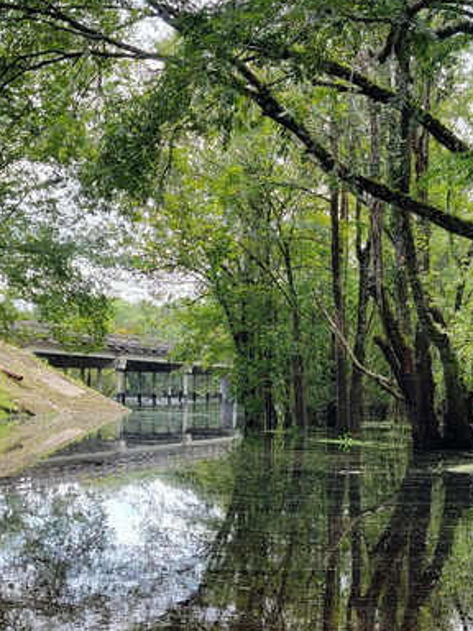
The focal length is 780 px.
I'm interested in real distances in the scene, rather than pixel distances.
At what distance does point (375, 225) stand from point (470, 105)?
16.7 ft

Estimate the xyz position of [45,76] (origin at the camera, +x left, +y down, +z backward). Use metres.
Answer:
(2.76, -3.38, -12.02)

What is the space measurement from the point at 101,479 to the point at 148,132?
5957 millimetres

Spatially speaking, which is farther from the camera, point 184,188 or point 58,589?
point 184,188

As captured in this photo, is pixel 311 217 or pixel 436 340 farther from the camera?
pixel 311 217

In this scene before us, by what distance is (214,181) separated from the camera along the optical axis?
22734 mm

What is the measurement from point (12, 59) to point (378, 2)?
15.9 ft

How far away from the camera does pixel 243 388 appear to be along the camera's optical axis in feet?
98.5

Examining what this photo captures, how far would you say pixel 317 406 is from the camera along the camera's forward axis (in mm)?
37474

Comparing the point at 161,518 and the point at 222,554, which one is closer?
the point at 222,554

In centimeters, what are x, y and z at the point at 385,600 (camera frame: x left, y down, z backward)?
(-99, 189, -495)

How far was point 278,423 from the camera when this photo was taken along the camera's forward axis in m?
37.1

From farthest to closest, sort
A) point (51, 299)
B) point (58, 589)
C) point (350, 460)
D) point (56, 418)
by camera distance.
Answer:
point (56, 418), point (51, 299), point (350, 460), point (58, 589)

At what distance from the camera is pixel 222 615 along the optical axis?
178 inches

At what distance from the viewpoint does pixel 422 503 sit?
31.7 feet

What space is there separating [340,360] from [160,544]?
16444 mm

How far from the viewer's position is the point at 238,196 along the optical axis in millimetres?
23497

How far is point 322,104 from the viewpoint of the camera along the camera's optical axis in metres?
16.9

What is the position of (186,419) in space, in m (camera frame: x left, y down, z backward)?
(3.24, 6.82, -50.29)

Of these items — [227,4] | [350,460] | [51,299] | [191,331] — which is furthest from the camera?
[191,331]

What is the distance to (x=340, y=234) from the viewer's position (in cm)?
2469

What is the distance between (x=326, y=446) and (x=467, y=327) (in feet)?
16.7

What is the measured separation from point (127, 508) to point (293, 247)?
18.9 meters
